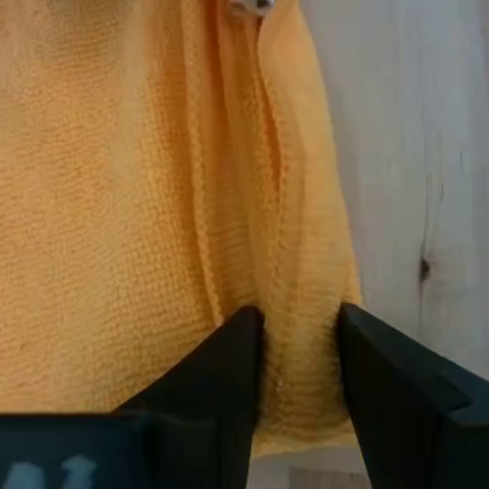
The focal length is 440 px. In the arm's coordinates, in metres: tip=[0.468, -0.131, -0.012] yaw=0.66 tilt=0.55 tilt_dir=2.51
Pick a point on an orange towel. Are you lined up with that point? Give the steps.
Orange towel: at (295, 319)
Going straight down, the gripper lands at: (295, 326)
Error right in the image ≈ 0.001 m
Error up in the image ≈ 0.001 m
Image right, in the arm's axes = (cos(yaw), sin(yaw)) = (cos(0.66), sin(0.66)) = (0.790, 0.613)
Image up, in the arm's axes = (-sin(yaw), cos(yaw)) = (-0.613, 0.790)
Move = error right × image right + error up × image up = 0.001 × (0.790, 0.613) + 0.001 × (-0.613, 0.790) = (0.000, 0.001) m
New position = tip + move = (0.468, -0.131) + (0.000, 0.001) = (0.468, -0.130) m
Distance to move = √(0.000² + 0.001²) = 0.001 m
Lined up (within 0.02 m)? 0.001 < 0.02, so yes
